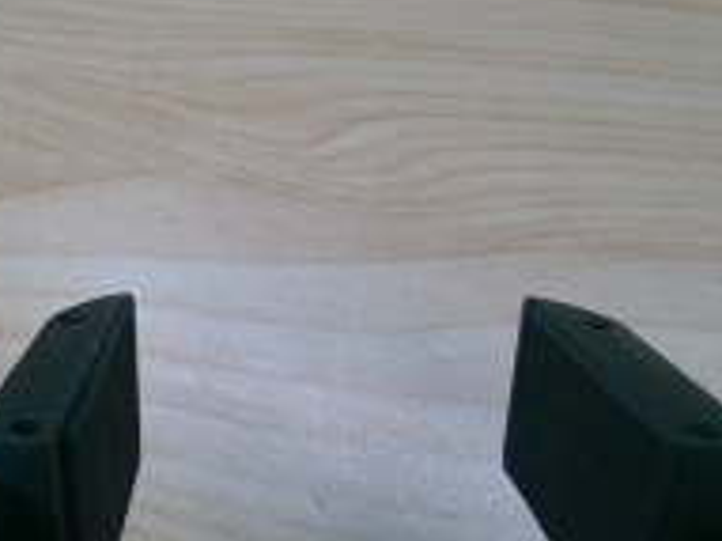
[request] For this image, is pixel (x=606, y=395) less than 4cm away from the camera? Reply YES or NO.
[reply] NO
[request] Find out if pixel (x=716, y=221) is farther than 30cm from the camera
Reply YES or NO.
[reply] NO
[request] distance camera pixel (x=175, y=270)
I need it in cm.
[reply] Around 16.5cm
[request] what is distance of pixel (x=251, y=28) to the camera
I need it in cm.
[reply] Around 20.6cm
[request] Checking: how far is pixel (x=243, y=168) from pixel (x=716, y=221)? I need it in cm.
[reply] Around 9.4cm
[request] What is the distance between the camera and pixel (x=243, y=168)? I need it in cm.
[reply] Around 18.0cm
